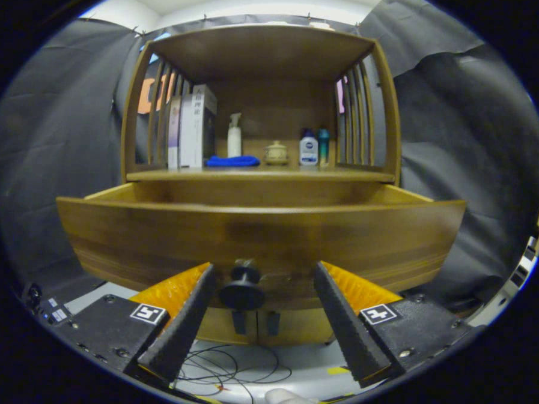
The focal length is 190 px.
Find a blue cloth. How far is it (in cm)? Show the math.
Position in the image: (232, 161)
Opposite edges: (205, 162), (259, 162)
Span in pixels = 259 - 205 = 54 px
True span: about 14.8 cm
Distance = focal length * true span / span in pixels = 190 * 14.8 / 54 = 52.1 cm
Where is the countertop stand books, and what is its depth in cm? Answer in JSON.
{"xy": [191, 128], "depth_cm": 46.9}
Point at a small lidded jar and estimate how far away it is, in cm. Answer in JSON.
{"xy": [276, 152], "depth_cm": 57.2}
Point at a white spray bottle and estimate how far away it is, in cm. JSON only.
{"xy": [234, 135], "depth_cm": 59.0}
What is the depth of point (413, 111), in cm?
69.3
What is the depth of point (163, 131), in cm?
45.8
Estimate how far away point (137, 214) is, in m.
0.141
